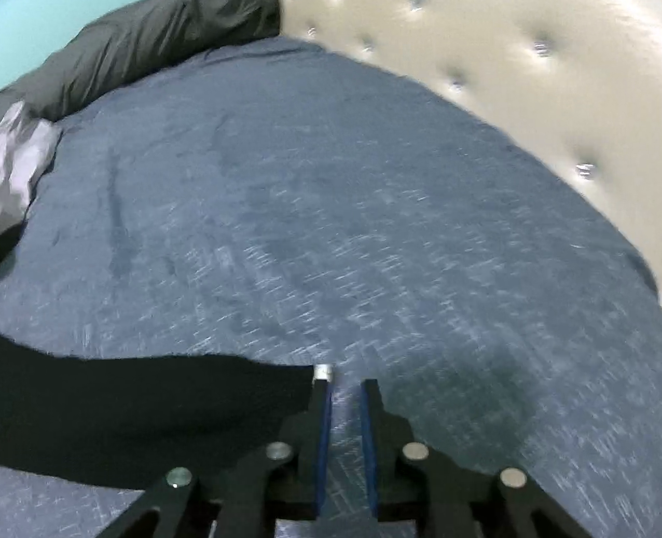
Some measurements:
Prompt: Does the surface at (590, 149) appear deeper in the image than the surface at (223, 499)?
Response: yep

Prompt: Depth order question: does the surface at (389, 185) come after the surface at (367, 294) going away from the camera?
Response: yep

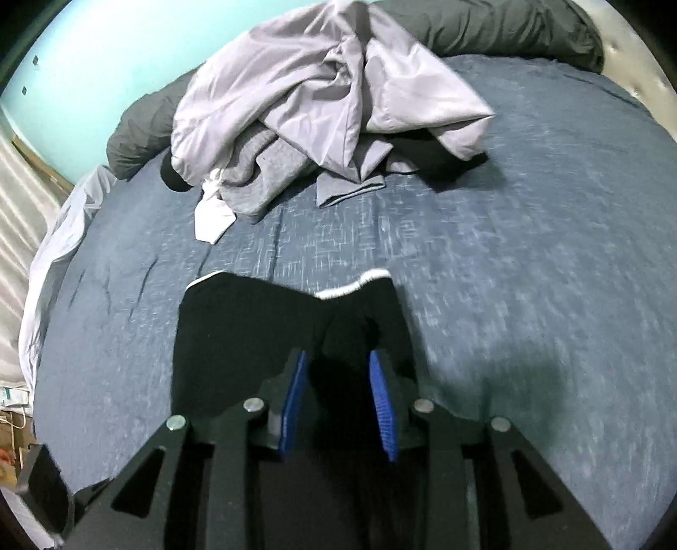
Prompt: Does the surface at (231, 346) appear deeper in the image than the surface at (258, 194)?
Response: nope

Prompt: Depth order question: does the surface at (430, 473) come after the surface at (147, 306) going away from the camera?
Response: nope

